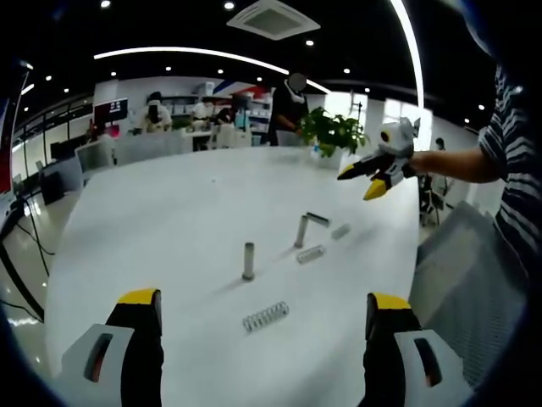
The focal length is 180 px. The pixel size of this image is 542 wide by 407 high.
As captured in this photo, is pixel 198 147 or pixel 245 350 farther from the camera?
pixel 198 147

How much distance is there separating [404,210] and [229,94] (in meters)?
5.21

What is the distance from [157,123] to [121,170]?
1.49 meters

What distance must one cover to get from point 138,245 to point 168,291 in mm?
125

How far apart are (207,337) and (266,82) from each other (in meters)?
5.94

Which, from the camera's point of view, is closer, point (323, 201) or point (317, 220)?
point (317, 220)

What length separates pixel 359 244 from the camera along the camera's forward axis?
1.043ft

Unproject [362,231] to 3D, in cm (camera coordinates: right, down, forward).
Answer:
(21.2, 4.7, 36.2)

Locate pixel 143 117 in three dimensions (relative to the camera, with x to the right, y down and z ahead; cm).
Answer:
(-160.4, -119.1, 166.8)

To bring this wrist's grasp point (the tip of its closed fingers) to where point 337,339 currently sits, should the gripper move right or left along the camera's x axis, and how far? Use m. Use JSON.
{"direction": "right", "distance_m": 0.073}

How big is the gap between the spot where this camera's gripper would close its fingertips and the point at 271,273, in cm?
13.0

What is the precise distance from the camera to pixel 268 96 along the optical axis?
15.629 ft

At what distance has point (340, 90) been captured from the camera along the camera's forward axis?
13.594 ft

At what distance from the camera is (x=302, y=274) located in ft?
0.80

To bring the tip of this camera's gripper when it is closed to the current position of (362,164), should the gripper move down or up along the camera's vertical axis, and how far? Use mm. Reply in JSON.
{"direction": "up", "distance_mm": 160}

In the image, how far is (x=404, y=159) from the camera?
10.63 inches

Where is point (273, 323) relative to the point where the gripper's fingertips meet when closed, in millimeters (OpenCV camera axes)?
(3, 67, 56)

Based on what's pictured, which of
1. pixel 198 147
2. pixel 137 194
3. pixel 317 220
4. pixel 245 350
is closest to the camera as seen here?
pixel 245 350

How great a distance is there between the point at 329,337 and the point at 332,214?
0.31 meters

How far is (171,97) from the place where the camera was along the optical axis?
11.278 feet

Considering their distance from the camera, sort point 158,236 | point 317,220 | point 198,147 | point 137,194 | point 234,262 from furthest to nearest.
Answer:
point 198,147 → point 137,194 → point 317,220 → point 158,236 → point 234,262

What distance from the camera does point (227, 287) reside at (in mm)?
213

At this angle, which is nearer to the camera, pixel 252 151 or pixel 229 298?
pixel 229 298

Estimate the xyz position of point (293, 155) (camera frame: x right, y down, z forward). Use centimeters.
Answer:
(16.6, -36.3, 115.2)

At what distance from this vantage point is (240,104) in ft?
11.81

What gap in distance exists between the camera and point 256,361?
0.13 meters

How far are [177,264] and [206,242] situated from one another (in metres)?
0.07
